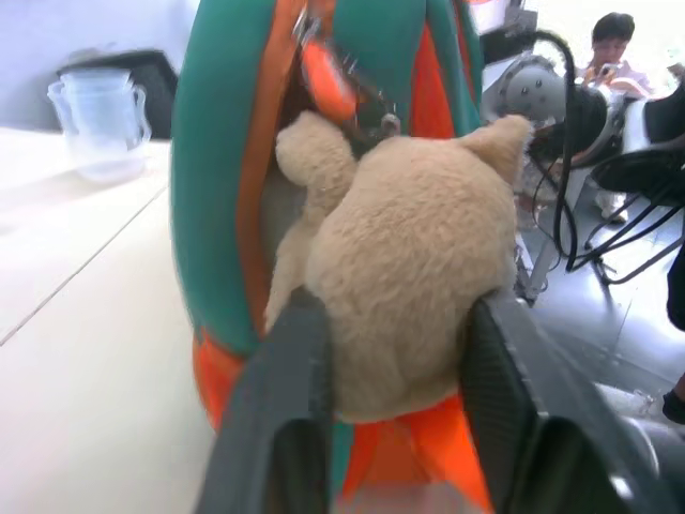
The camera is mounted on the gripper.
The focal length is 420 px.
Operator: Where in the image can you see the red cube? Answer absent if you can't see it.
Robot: absent
